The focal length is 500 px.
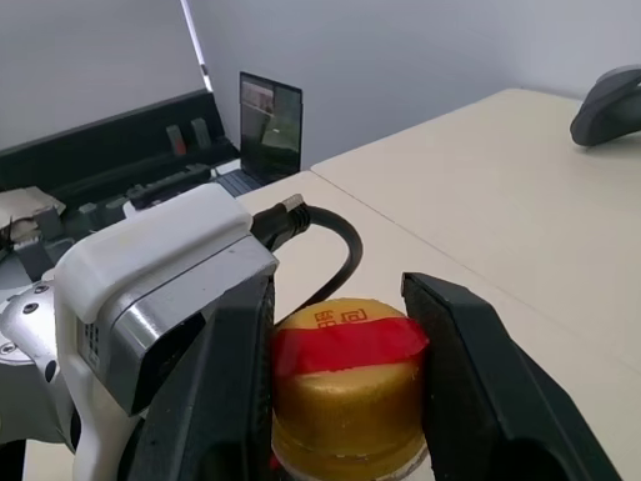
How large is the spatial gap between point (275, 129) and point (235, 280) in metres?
0.840

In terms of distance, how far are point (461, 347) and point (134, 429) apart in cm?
9.8

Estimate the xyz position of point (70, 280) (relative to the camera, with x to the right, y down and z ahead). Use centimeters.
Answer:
(-5.4, 0.9, 10.2)

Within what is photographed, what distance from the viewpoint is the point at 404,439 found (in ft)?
0.270

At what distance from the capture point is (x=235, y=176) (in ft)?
3.273

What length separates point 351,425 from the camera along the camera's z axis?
0.082m

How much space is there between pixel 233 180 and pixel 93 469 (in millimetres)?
877

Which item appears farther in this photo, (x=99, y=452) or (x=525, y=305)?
(x=525, y=305)

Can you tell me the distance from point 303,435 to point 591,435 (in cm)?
4.4

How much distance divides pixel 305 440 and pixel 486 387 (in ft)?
0.116

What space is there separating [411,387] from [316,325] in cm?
1.9

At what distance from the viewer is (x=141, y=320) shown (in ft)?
0.326

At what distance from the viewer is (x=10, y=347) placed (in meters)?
0.182

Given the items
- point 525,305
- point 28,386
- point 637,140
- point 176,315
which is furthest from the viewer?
point 637,140

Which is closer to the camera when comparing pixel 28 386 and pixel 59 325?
pixel 59 325

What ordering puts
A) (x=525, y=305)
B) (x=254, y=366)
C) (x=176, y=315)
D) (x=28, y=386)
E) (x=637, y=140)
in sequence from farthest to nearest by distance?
1. (x=637, y=140)
2. (x=525, y=305)
3. (x=28, y=386)
4. (x=176, y=315)
5. (x=254, y=366)

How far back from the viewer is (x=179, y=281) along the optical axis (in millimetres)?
107

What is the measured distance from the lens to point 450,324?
0.250 feet

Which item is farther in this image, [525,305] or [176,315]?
[525,305]

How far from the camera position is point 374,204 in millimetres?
586

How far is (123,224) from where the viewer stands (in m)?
0.111

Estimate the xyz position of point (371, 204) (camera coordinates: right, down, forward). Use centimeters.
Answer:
(5.9, -4.3, 58.7)

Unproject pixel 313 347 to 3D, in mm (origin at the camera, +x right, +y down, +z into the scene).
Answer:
(-1, 18, 81)
